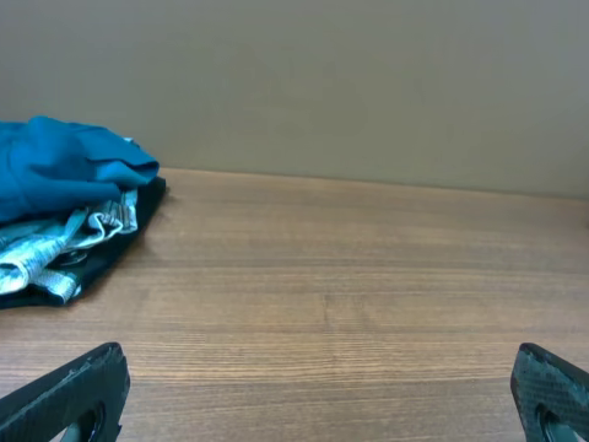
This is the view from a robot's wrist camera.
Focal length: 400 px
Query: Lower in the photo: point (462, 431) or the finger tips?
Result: Point (462, 431)
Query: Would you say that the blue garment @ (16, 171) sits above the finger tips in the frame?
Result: Yes
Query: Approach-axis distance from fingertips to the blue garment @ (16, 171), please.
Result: 24.1 cm
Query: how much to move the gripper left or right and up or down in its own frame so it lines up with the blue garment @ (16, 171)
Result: Left 25.5 cm; down 3.4 cm
